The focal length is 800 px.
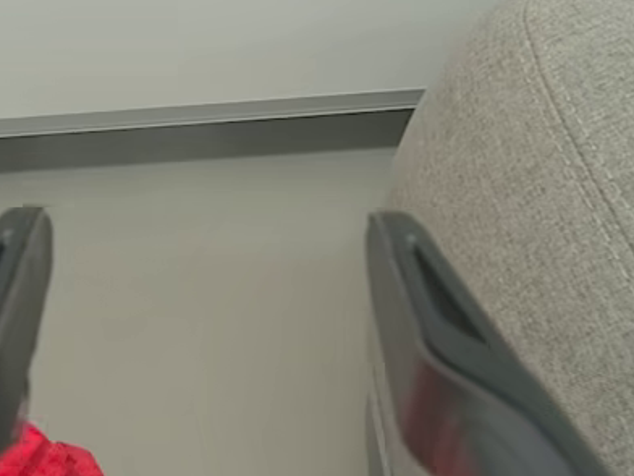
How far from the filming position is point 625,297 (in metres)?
0.226

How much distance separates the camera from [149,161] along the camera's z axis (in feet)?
2.347

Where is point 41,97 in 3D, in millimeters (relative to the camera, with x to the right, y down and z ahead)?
(-227, -115, 626)

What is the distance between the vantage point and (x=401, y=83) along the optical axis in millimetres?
665

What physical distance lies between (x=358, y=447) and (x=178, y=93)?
1.008ft

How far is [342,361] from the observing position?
57.9 centimetres

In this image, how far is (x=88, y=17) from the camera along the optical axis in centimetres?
57.6

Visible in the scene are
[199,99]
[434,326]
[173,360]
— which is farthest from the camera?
[199,99]

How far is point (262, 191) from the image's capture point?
0.690 meters

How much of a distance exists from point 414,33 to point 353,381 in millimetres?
270

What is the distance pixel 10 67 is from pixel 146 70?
0.110 m

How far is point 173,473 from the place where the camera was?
0.516 m

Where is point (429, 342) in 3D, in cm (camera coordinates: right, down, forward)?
(1.1, 1.1, 8.8)

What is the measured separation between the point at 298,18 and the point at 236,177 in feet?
0.526

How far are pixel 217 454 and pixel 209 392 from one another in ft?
0.149

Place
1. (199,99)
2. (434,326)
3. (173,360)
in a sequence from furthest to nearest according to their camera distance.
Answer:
(199,99)
(173,360)
(434,326)

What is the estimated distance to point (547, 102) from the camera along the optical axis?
278 millimetres

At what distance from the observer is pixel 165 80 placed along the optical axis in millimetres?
630

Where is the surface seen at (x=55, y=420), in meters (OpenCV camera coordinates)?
(-0.179, 0.126, 0.537)

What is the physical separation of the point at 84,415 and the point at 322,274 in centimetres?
20.8

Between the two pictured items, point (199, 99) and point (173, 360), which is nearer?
point (173, 360)
